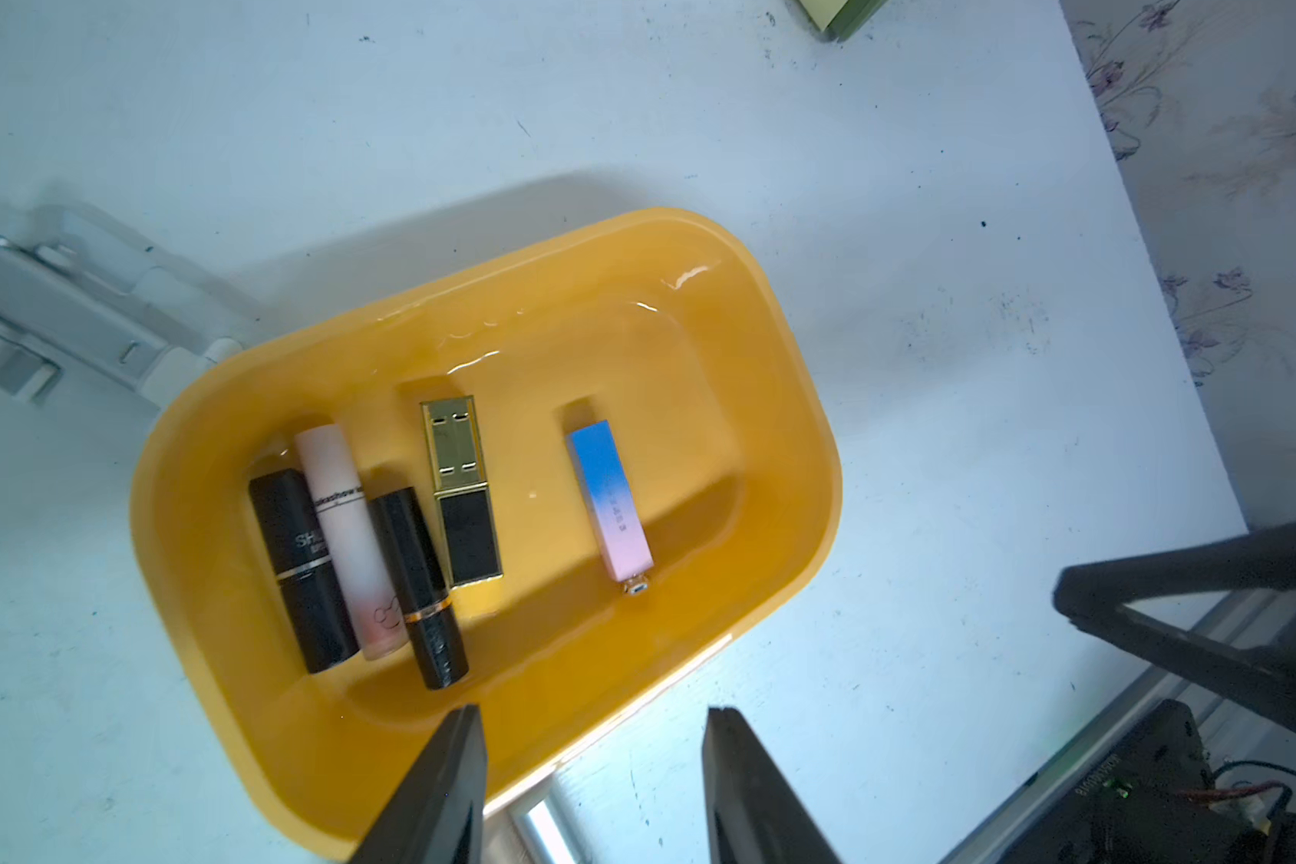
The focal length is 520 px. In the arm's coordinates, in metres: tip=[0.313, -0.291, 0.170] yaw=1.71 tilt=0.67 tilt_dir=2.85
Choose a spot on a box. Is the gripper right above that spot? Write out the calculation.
Box: at (683, 276)
Spot straight below the gripper: (508, 602)
Offset right in the picture ≈ 0.076 m
Offset up in the picture ≈ 0.146 m
Picture right, in the arm's axes = (cos(yaw), sin(yaw)) = (cos(1.71), sin(1.71)) = (-0.139, 0.990)
Picture up, in the arm's axes = (-sin(yaw), cos(yaw)) = (-0.990, -0.139)
Move = offset right * picture right + offset up * picture up = 0.076 * (-0.139, 0.990) + 0.146 * (-0.990, -0.139) = (-0.155, 0.055) m
New position = tip + move = (0.313, -0.291) + (-0.155, 0.055) = (0.158, -0.236) m
Distance to move = sqrt((-0.155)^2 + 0.055^2) = 0.164 m
Lined up (within 0.02 m)? 0.164 >= 0.02, so no
